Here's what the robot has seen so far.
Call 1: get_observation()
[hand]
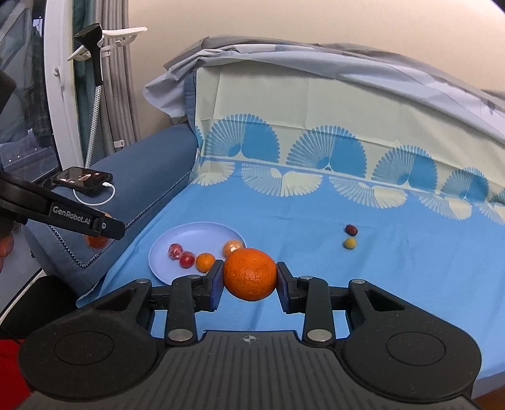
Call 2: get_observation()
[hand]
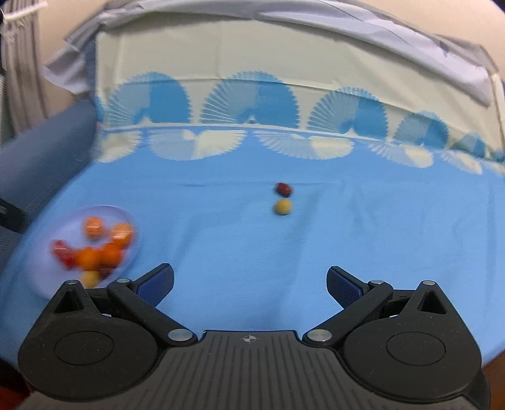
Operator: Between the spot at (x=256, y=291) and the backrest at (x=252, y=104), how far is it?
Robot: 52.1 centimeters
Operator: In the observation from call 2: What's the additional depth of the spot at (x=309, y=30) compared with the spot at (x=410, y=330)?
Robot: 45.3 centimeters
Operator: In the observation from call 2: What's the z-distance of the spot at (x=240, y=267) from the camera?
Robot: 29.8 centimeters
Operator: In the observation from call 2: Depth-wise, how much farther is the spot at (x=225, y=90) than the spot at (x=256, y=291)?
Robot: 32.1 centimeters
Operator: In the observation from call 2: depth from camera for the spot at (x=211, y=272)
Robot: 28.9 centimeters
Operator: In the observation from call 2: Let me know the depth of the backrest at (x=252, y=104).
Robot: 61.2 centimeters
